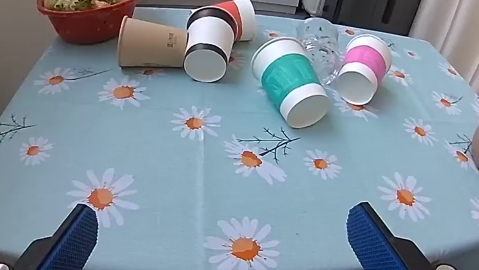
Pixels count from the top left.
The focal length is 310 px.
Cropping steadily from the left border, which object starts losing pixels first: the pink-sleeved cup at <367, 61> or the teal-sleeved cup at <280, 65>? The teal-sleeved cup.
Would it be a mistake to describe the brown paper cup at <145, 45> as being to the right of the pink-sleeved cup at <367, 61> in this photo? Yes.
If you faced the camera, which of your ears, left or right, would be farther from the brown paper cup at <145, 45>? Left.
